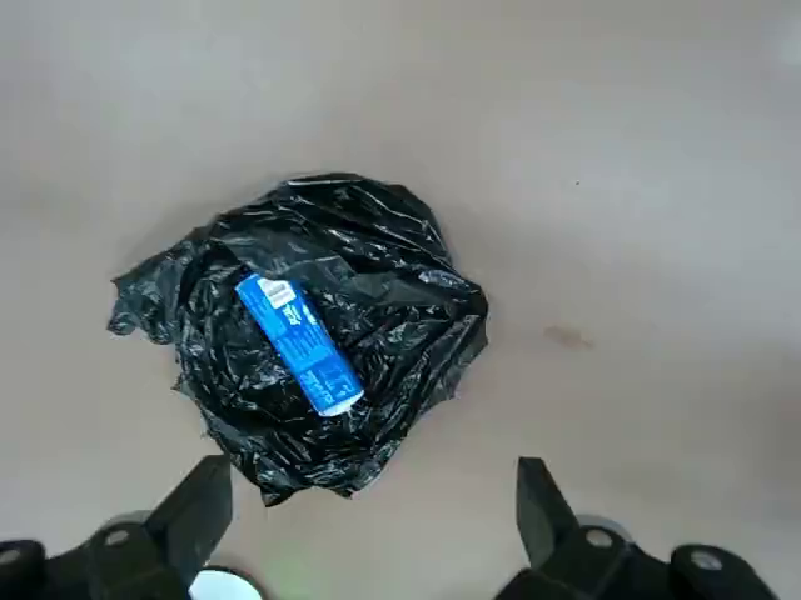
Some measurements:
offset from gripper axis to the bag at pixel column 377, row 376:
31 mm left / 92 mm down
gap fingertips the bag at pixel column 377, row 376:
448 mm
